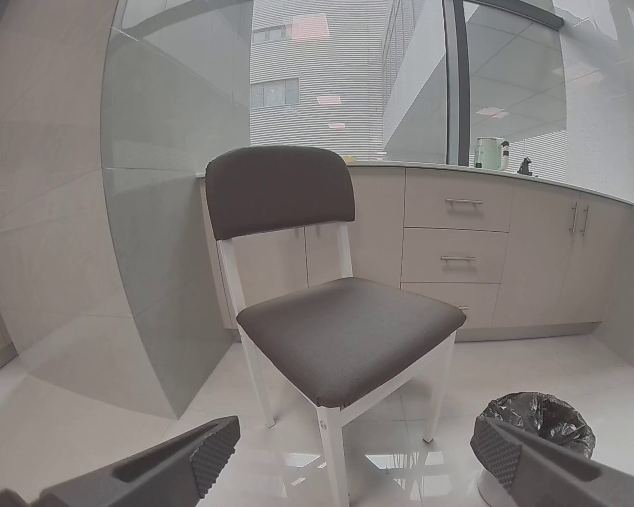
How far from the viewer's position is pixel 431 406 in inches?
21.33

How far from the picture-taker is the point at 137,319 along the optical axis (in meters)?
0.632

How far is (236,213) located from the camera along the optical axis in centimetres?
54.3

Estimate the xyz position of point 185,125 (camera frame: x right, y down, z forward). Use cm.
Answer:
(-48.2, -47.2, 85.4)

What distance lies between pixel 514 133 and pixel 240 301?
182.0 centimetres

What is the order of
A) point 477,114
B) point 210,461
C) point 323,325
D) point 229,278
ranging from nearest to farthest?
point 210,461
point 323,325
point 229,278
point 477,114

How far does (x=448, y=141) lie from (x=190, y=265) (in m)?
1.461

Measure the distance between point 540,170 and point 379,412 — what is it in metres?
1.757

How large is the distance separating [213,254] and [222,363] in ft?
1.573

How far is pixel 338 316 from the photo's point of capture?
1.574ft

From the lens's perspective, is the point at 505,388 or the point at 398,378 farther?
the point at 505,388

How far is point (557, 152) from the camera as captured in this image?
3.975 feet

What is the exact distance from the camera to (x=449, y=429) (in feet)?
1.974

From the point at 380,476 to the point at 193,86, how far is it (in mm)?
1428

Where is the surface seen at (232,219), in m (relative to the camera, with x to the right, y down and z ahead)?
(-0.179, -0.075, 0.539)

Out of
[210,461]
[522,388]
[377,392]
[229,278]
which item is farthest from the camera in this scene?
[522,388]

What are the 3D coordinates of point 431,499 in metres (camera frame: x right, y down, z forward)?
(0.264, 0.590, 0.394)

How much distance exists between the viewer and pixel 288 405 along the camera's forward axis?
2.573 feet

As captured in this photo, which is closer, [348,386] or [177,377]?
[348,386]

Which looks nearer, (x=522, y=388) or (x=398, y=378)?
(x=398, y=378)

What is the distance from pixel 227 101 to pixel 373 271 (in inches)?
42.11

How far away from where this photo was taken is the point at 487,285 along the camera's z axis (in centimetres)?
92.5

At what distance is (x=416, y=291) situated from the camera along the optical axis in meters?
0.983
